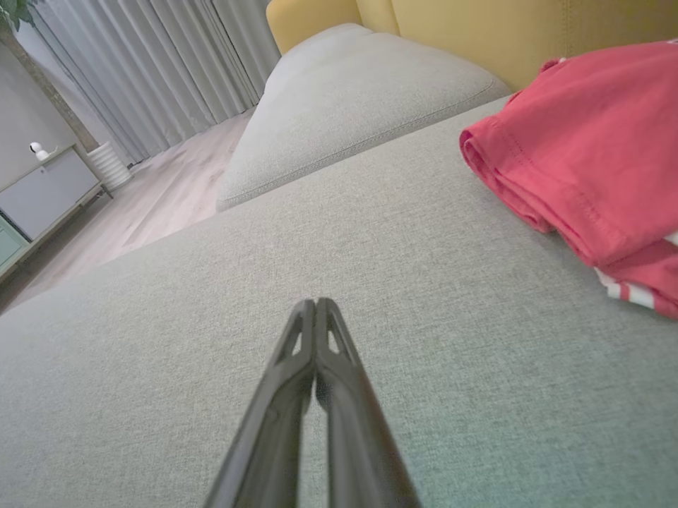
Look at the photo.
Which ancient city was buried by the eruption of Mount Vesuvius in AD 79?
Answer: Pompeii was buried by the eruption of Mount Vesuvius.
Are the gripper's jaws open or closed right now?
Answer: Closed
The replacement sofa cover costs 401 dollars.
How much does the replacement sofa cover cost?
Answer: 401 dollars
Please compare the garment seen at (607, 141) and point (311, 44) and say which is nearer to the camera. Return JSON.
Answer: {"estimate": "garment seen at (607, 141)"}
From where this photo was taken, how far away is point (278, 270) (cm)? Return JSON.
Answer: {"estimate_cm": 27}
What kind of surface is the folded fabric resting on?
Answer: A grey sofa seat
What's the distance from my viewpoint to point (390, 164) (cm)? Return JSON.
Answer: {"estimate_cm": 36}
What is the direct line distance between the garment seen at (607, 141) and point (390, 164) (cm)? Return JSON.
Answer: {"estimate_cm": 19}
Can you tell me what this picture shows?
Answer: A gripper points across a grey sofa with a yellow back, where a folded pinkish-red cloth lies to the right, with curtains and a low cabinet in the background.
